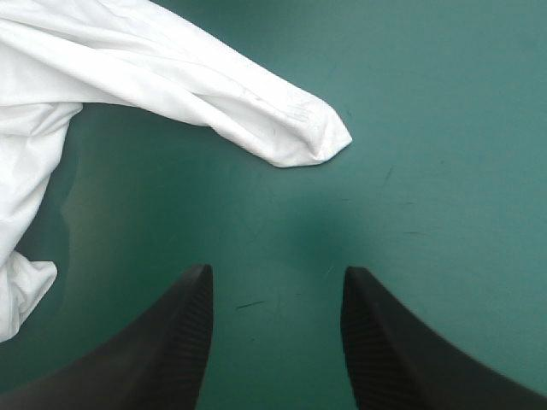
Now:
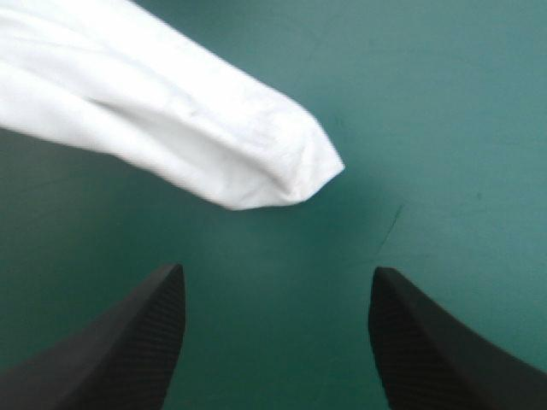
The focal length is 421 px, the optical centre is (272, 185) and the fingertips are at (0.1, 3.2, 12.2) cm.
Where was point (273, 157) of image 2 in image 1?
[307, 127]
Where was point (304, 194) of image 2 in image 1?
[326, 156]
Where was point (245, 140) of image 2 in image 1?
[289, 116]
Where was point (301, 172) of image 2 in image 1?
[324, 141]
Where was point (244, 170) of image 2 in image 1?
[287, 139]
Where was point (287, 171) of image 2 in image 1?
[315, 138]
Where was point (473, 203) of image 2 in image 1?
[439, 167]
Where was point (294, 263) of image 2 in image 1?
[318, 205]
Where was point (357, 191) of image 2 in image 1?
[361, 157]
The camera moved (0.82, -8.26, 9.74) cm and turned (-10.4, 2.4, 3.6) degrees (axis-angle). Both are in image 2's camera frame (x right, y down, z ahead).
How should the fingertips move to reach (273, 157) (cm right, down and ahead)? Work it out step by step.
Match in image 1: (307, 127)
Lens distortion: small
Corrected for the turn = (307, 127) rotated by (10.4, -2.4, -3.6) degrees = (284, 45)
Disparity in y = 45 - 157 = -112 px
Pixels from centre = 45 - 185 = -140 px
Depth = (focal length · move down - pixels from centre · move ahead) / disparity = (421 · (-8.26) - (-140) · 9.74) / (-112) = (-3477.46 - (-1363.6)) / (-112) = -2113.86 / (-112) = 18.9 cm
Right of the camera = (x - centre x) · depth / focal length = (273 - 272) · 18.9 / 421 = 0.0 cm
Down from the camera = (y - centre y) · depth / focal length = (157 - 185) · 18.9 / 421 = -1.3 cm
Offset = (right, down, depth) - fingertips = (0.0, -1.3, 18.9) - (0.1, 3.2, 12.2) = (-0.1, -4.5, 6.7) cm
Would the fingertips close on that exact spot? no
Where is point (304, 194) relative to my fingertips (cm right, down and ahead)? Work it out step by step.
Match in image 1: (326, 156)
Lens distortion: small
Corrected for the turn = (326, 156) rotated by (10.4, -2.4, -3.6) degrees = (305, 75)
Disparity in y = 75 - 194 = -119 px
Pixels from centre = 75 - 185 = -110 px
Depth = (focal length · move down - pixels from centre · move ahead) / disparity = (421 · (-8.26) - (-110) · 9.74) / (-119) = (-3477.46 - (-1071.4)) / (-119) = -2406.06 / (-119) = 20.2 cm
Right of the camera = (x - centre x) · depth / focal length = (304 - 272) · 20.2 / 421 = 1.5 cm
Down from the camera = (y - centre y) · depth / focal length = (194 - 185) · 20.2 / 421 = 0.4 cm
Offset = (right, down, depth) - fingertips = (1.5, 0.4, 20.2) - (0.1, 3.2, 12.2) = (1.4, -2.8, 8.0) cm
Would the fingertips close on that exact spot? no
